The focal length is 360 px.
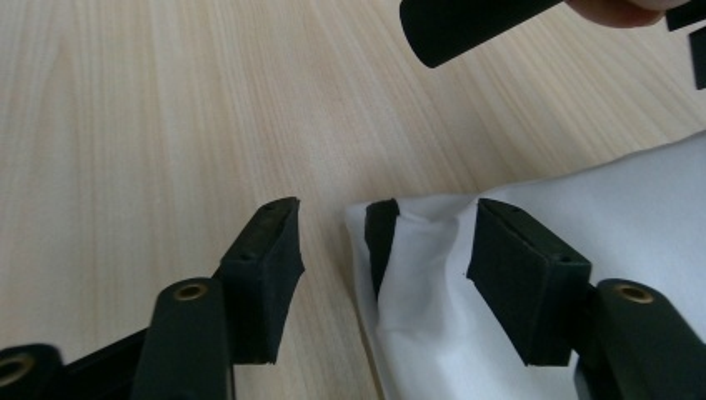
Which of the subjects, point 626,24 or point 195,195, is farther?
point 195,195

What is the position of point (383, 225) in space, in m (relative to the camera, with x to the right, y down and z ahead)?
(0.013, 0.009, 0.141)

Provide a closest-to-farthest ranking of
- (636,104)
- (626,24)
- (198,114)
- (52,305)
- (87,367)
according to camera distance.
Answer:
1. (87,367)
2. (626,24)
3. (52,305)
4. (198,114)
5. (636,104)

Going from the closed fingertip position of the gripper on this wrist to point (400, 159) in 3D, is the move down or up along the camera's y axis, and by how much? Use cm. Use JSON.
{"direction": "up", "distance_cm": 2.7}

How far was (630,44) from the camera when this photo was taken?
0.213 meters

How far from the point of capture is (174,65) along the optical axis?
6.77 inches

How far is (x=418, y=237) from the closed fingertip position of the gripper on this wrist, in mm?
23

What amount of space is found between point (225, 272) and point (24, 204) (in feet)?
0.394

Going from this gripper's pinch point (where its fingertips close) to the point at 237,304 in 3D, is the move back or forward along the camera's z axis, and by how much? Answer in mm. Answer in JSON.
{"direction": "back", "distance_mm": 41}

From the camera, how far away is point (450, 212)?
15.0 centimetres

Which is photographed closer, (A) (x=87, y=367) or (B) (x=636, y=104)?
(A) (x=87, y=367)

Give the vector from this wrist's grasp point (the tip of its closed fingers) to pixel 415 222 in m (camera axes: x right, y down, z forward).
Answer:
(0.015, 0.000, 0.022)

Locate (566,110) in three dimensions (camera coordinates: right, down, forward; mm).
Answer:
(110, -46, 184)

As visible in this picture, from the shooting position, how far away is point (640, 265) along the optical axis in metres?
0.144

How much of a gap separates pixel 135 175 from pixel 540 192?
17.1 cm

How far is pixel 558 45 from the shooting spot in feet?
0.675

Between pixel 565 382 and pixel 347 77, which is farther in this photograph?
pixel 347 77

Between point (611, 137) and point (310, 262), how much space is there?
6.36 inches

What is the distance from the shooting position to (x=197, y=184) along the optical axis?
0.146 metres

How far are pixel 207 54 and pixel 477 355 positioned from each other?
0.573 ft

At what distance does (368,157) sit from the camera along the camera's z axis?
159 millimetres

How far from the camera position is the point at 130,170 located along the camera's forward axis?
5.75 inches

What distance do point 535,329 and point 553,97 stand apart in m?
0.156

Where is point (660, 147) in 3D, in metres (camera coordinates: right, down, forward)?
(0.149, -0.026, 0.173)

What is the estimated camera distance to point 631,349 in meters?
0.053

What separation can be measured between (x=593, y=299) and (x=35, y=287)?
0.538 feet

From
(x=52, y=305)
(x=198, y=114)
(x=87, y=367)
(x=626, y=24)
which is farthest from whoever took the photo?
(x=198, y=114)
